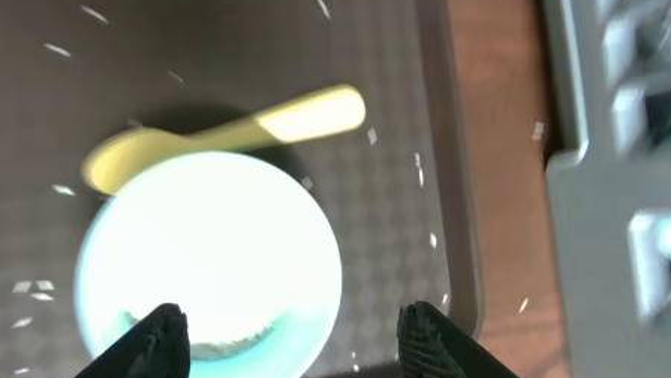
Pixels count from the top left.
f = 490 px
9 centimeters forward along the gripper axis — would that still leave it short of the yellow spoon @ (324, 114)? Answer yes or no.

Yes.

Give the along-axis distance from the fingertip plane to the small white bowl @ (211, 239). I need it in centimetres. Leave out the unit.

14.8

What lateral offset separates the yellow spoon from the gripper's fingertips in centimetres? Leave out the unit. Positive means right.

2.1

Does the end effector need a leftward or rightward shift to align with the small white bowl @ (211, 239)?

left

